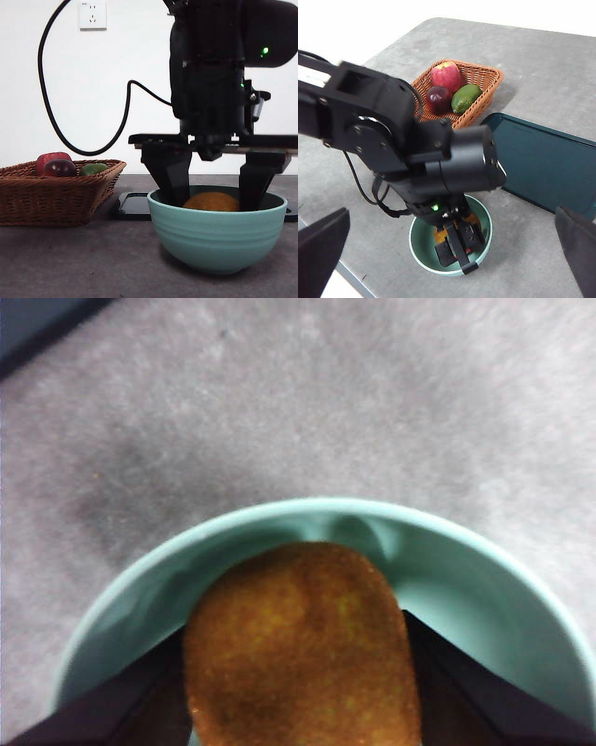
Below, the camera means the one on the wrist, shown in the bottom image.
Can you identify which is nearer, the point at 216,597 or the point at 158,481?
the point at 216,597

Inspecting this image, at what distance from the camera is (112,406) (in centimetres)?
13.4

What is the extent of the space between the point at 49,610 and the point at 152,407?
79 mm

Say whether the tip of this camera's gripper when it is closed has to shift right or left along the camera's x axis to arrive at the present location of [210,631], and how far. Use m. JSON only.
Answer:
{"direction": "left", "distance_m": 0.022}

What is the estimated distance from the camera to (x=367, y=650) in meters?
0.09

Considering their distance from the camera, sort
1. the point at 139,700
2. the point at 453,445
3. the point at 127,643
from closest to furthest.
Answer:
the point at 139,700 → the point at 127,643 → the point at 453,445

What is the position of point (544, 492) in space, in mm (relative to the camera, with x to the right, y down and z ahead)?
(76, -10, 136)

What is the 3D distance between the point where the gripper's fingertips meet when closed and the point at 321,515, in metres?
0.03

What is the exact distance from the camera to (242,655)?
87 mm

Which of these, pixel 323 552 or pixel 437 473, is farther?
pixel 437 473

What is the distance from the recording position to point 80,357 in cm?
13.2

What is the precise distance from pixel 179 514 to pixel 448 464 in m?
0.09

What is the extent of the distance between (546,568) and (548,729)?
8.4cm

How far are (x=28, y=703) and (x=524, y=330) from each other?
21.0 cm

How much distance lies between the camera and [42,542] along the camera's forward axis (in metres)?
0.14

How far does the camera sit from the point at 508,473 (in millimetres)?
135

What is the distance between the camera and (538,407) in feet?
0.43

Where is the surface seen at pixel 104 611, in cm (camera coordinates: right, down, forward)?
(-4.8, 2.1, 10.2)

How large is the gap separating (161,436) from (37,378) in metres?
0.04

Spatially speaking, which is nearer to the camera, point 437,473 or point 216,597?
point 216,597

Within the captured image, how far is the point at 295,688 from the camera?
0.281ft

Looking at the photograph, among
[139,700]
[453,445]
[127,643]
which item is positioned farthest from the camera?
[453,445]

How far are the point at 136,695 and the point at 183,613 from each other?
50 millimetres

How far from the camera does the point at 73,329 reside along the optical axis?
13.0cm

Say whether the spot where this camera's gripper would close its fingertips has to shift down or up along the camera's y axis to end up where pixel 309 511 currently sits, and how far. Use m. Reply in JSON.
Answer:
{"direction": "up", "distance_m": 0.033}

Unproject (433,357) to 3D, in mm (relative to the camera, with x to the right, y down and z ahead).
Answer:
(39, -50, 129)

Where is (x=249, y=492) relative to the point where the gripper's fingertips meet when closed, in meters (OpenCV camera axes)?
(-0.019, -0.039, 0.015)
